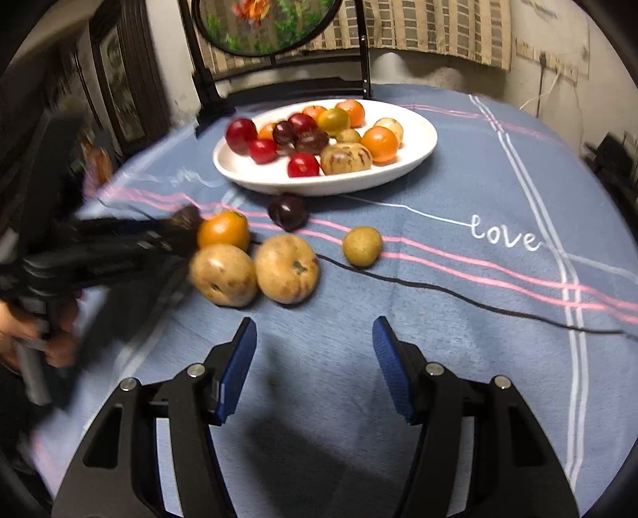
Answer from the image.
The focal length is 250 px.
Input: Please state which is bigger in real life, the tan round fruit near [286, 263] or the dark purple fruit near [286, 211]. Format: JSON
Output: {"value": "tan round fruit"}
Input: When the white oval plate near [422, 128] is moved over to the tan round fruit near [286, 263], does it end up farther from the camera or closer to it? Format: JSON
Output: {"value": "closer"}
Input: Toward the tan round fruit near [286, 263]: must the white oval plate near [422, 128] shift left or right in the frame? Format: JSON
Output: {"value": "left"}
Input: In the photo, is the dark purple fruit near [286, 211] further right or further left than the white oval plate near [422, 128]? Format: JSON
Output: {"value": "left"}
